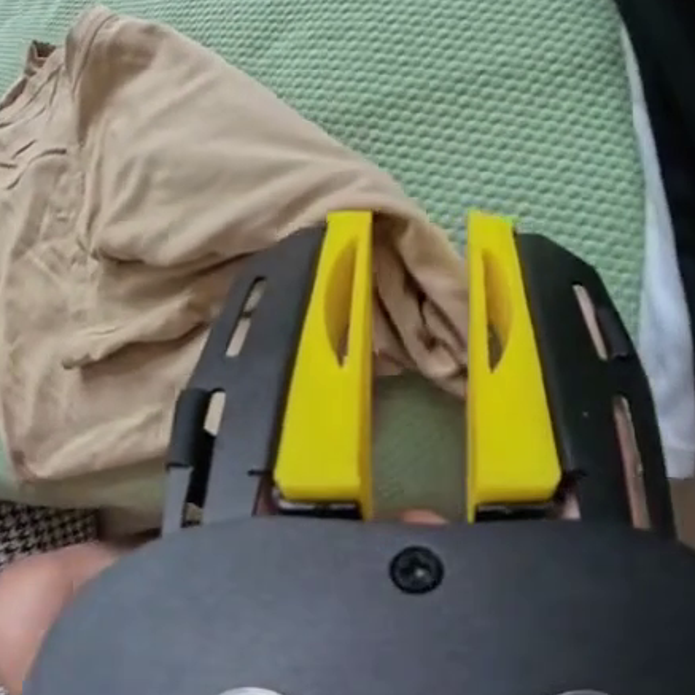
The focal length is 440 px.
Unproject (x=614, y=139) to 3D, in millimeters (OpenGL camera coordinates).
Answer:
(131, 98, -173)

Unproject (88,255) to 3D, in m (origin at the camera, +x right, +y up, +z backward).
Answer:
(-0.198, 0.058, -0.305)

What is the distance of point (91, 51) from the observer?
24.4 centimetres

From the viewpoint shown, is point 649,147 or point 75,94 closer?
point 649,147

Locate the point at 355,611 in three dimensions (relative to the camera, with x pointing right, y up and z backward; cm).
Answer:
(0.0, -3.2, -5.0)

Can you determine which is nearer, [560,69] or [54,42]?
[560,69]

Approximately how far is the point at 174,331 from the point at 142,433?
8.7 centimetres

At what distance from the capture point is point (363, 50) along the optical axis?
0.21 meters

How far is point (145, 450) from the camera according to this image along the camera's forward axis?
304mm

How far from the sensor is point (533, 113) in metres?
0.18

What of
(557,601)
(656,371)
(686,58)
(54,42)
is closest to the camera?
(557,601)

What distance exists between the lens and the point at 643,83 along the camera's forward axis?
136mm

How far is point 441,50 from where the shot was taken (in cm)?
19.2

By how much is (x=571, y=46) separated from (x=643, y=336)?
0.15 metres

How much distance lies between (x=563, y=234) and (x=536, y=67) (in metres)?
0.09

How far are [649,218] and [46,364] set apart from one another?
43.9 cm

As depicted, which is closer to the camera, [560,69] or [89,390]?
[560,69]

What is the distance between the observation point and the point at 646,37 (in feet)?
0.40

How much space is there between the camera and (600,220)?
0.603 ft

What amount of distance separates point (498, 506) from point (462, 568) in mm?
18

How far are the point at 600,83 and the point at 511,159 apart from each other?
0.07m

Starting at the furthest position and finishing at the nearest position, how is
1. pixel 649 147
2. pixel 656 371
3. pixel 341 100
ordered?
pixel 341 100 > pixel 656 371 > pixel 649 147

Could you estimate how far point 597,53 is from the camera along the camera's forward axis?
16.4 centimetres
